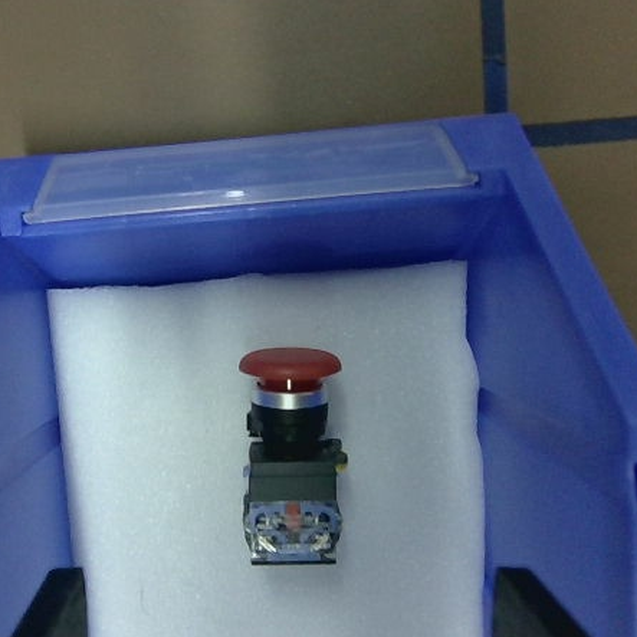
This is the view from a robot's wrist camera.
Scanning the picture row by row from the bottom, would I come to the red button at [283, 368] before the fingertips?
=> No.
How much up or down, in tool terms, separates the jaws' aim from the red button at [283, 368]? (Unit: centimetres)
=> 3.9 centimeters up.
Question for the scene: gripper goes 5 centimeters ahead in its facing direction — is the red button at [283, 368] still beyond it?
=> Yes.
